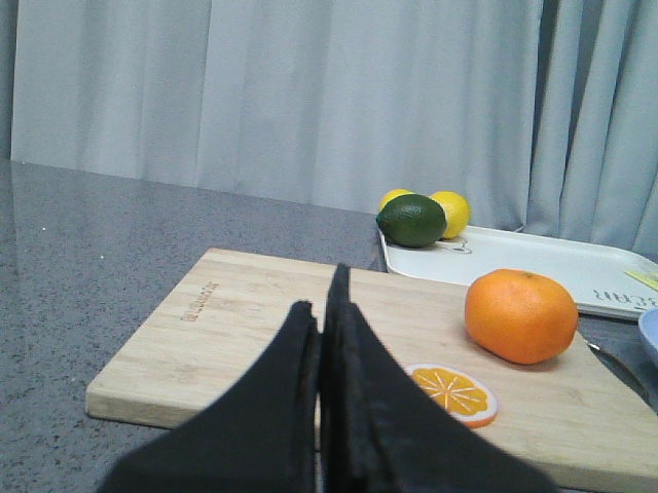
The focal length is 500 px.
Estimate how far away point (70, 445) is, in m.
0.241
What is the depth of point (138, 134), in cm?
78.2
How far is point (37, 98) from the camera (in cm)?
77.4
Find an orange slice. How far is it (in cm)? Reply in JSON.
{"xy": [453, 389], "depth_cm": 29.9}
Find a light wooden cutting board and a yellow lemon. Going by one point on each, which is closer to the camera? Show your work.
Light wooden cutting board: pixel (570, 418), depth ≈ 29.5 cm
Yellow lemon: pixel (455, 205), depth ≈ 67.3 cm
Comparison: 29.5 < 67.3
Closer: light wooden cutting board
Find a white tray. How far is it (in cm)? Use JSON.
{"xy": [590, 269], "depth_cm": 65.1}
